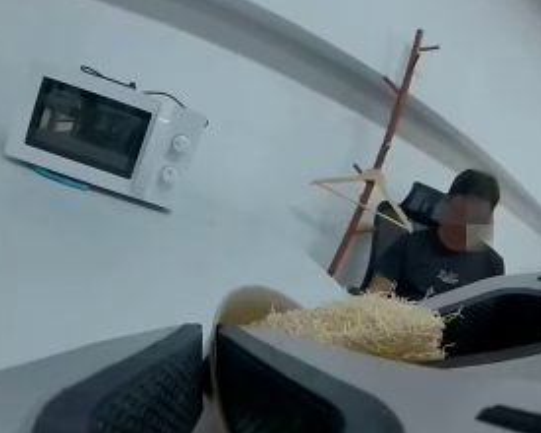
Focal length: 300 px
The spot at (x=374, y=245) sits 121 centimetres from the camera.
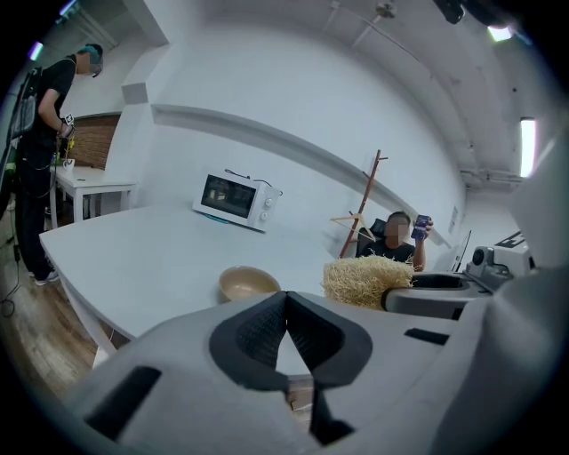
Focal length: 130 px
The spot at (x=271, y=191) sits 67 centimetres from the camera.
